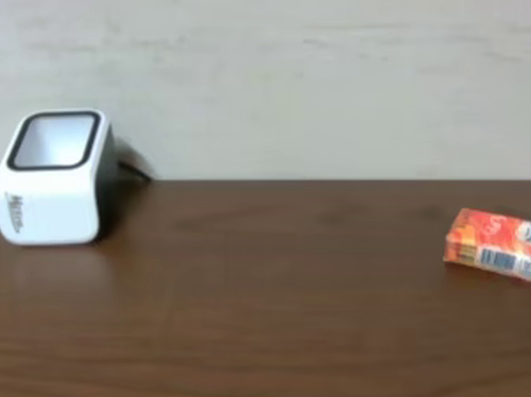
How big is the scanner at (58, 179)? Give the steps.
Physical size ≈ 13.4 cm
Endpoints: (3, 235), (110, 128)
Size in the image = √((110 − 3)² + (235 − 128)²) = 151 px
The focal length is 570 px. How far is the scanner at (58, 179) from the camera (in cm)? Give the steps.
Distance = focal length × physical size / size in the image = 570 × 13.4 / 151 = 50.6 cm
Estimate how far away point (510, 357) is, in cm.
36.9
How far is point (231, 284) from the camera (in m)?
0.448
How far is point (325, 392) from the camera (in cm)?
34.6
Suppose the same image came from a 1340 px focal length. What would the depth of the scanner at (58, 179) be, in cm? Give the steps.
Distance = focal length × physical size / size in the image = 1340 × 13.4 / 151 = 118.9 cm
